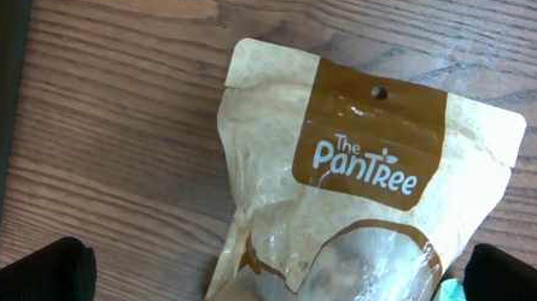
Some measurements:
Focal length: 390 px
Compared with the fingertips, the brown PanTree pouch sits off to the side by 4.5 cm to the right.
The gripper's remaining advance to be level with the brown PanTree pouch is 8.6 cm.
